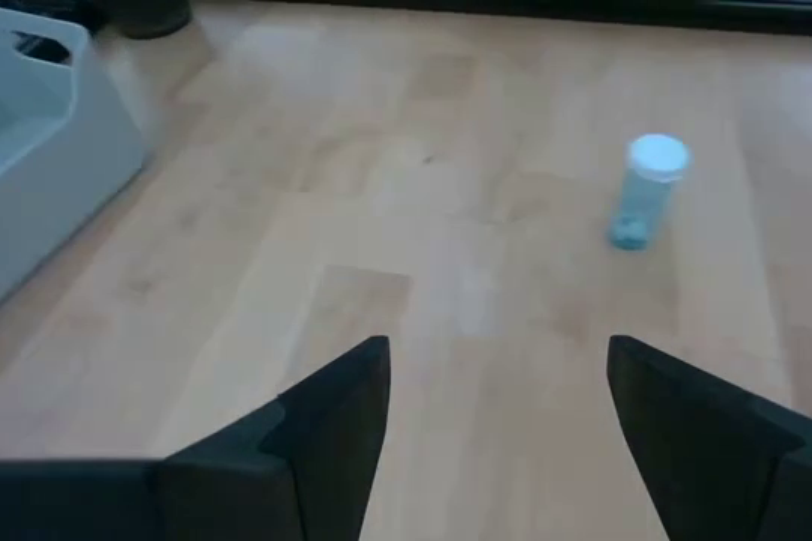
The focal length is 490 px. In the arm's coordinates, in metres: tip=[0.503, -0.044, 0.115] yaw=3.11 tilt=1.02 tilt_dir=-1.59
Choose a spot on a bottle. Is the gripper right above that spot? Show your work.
Bottle: pixel (656, 151)
Spot straight below the gripper: (489, 495)
Gap right in the image ≈ 0.082 m
Gap up in the image ≈ 0.134 m
Image right, in the arm's axes = (cos(yaw), sin(yaw)) = (cos(3.11), sin(3.11)) = (-1.000, 0.032)
Image up, in the arm's axes = (-sin(yaw), cos(yaw)) = (-0.032, -1.000)
Move = gap right × image right + gap up × image up = 0.082 × (-1.000, 0.032) + 0.134 × (-0.032, -1.000) = (-0.086, -0.131) m
New position = tip + move = (0.503, -0.044) + (-0.086, -0.131) = (0.417, -0.175) m
Distance to move = √((-0.086)² + (-0.131)²) = 0.157 m
Lined up (within 0.02 m)? 0.157 ≥ 0.02, so no
